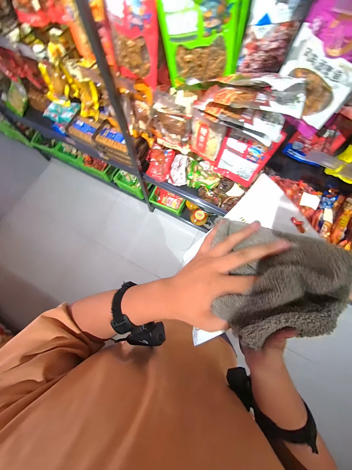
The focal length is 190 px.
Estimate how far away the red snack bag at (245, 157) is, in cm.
76.6
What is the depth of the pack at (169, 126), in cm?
83.4
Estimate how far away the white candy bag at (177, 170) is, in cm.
110.8
